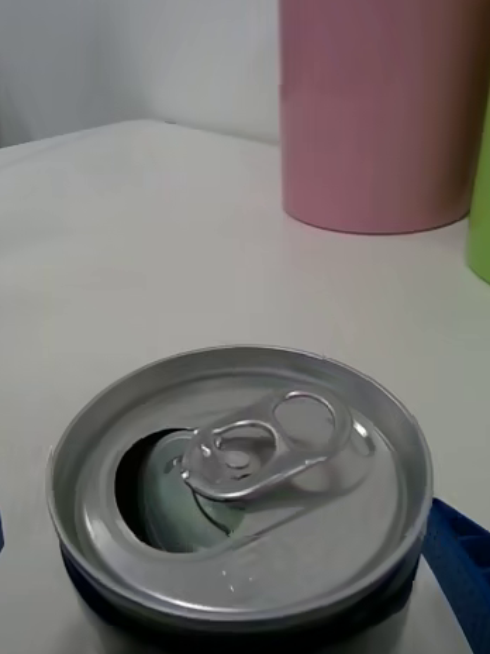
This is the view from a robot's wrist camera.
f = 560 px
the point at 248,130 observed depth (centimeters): 70.8
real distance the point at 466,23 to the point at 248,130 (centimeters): 38.6
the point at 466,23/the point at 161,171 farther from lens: point at 161,171
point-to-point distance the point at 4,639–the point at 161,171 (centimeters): 52.6
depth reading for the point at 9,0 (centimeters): 110.5
